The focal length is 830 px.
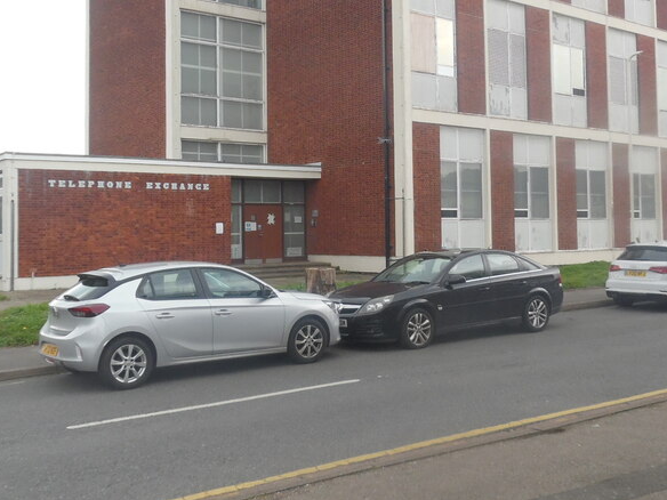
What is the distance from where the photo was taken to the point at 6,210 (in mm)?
20155

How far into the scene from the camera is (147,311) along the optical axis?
1010 cm

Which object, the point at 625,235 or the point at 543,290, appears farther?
the point at 625,235

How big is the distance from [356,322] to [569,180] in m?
17.3

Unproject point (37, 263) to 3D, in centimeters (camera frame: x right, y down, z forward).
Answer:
(-723, 30, 2056)

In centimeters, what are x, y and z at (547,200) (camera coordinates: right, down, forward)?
(705, -164, 2709)

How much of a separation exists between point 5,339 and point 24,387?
300 cm

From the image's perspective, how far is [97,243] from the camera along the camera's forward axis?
21.4 metres

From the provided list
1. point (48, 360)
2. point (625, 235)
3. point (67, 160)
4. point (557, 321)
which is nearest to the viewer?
point (48, 360)

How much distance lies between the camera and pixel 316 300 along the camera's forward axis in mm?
11526

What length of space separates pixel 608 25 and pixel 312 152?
39.4 feet

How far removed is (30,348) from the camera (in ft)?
42.0

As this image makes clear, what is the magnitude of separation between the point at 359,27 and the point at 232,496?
20589mm

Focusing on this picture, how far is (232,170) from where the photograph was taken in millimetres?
24179

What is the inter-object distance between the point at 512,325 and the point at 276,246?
12.4 meters

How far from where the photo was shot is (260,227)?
1025 inches

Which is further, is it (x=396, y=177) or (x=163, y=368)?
(x=396, y=177)

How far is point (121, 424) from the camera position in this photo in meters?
8.08

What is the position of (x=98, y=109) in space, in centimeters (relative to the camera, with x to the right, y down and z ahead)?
(-915, -551, 3234)

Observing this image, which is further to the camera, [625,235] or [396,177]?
[625,235]

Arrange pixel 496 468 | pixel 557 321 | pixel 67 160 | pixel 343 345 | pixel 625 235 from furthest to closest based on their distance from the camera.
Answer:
pixel 625 235
pixel 67 160
pixel 557 321
pixel 343 345
pixel 496 468

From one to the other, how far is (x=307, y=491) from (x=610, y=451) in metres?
2.51

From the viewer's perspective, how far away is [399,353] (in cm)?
1233
